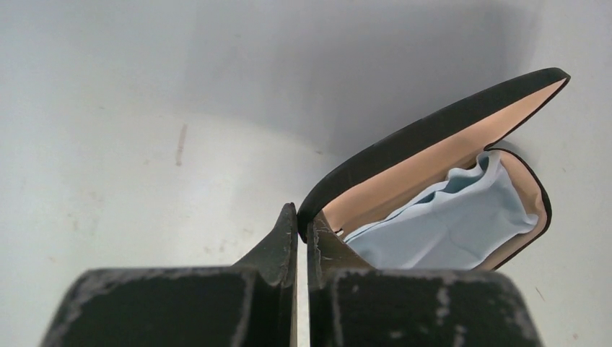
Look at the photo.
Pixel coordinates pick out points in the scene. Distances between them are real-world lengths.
Question: How distant is pixel <108, 67> from pixel <356, 264>?
Answer: Approximately 0.176 m

Question: Give me the range from the camera to pixel <540, 280>.
Answer: Approximately 0.236 m

Question: camera to pixel <542, 89> longer than camera to pixel <525, 180>? Answer yes or no.
Answer: No

Question: Which is farther out, pixel <252, 72> or pixel <356, 264>?
Answer: Pixel <252, 72>

Question: How far away does pixel <342, 25> sit from the point where this was shot?
Answer: Approximately 0.180 m

Question: What depth does the camera see pixel <108, 67> at?
Answer: Approximately 0.173 m

